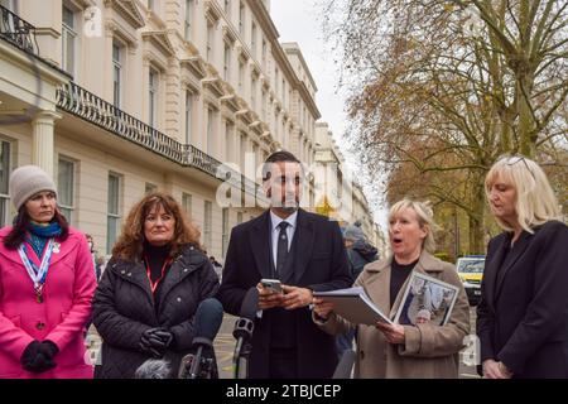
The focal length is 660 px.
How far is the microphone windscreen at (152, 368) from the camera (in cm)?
297.3
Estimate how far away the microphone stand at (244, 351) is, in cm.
261.9
